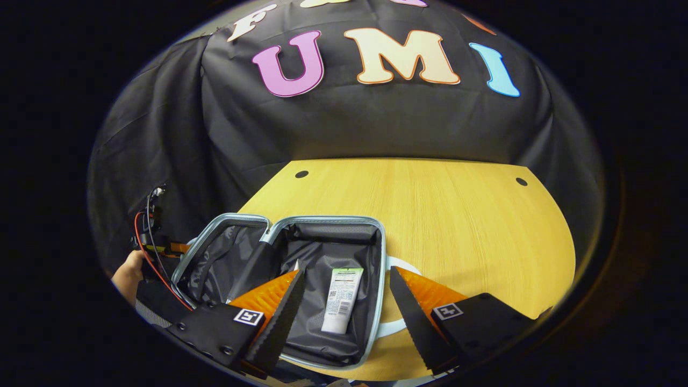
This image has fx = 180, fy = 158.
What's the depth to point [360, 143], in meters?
Roughly 0.619 meters.
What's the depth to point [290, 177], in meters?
Roughly 0.666 meters.
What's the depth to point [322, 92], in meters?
Roughly 0.496 meters.
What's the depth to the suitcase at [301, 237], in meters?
Roughly 0.379 meters.
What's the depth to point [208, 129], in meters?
Roughly 0.623 meters.
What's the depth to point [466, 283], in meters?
Roughly 0.229 meters.
